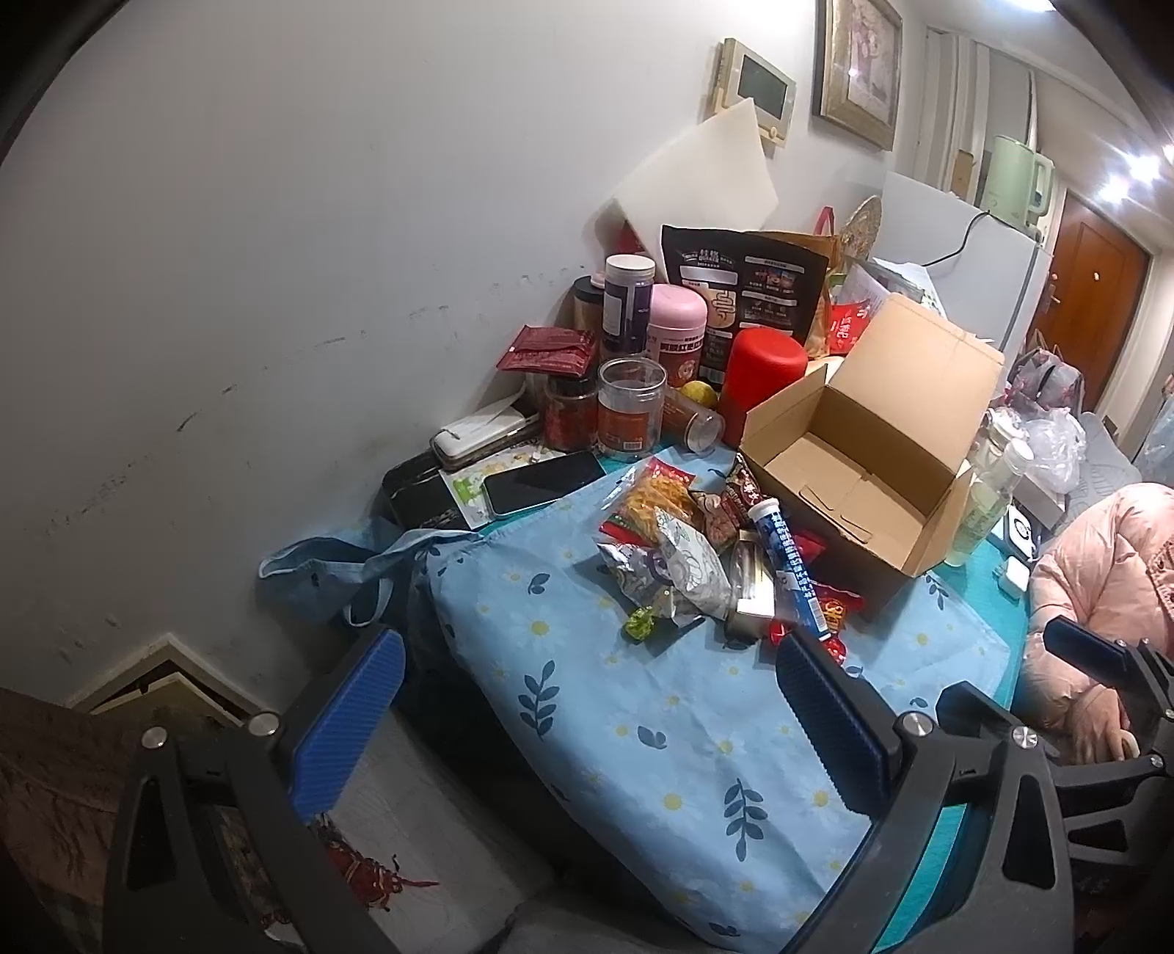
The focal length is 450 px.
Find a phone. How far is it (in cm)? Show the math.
Position in the image: (544, 479)
Opposite edges: (488, 499), (599, 465)
Size in pixels = √((599 − 488)² + (499 − 465)²) = 116 px
Real size ≈ 14.3 cm
Depth = focal length × real size ÷ size in pixels = 450 × 14.3 ÷ 116 = 55.5 cm
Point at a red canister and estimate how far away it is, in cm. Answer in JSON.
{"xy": [760, 374], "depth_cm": 50.2}
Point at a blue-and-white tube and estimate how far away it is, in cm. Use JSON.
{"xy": [789, 561], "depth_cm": 38.7}
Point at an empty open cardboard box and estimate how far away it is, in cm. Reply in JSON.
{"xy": [865, 469], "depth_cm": 56.5}
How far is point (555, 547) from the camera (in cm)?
47.2
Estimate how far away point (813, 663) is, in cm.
9.1
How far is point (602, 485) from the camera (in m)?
0.531
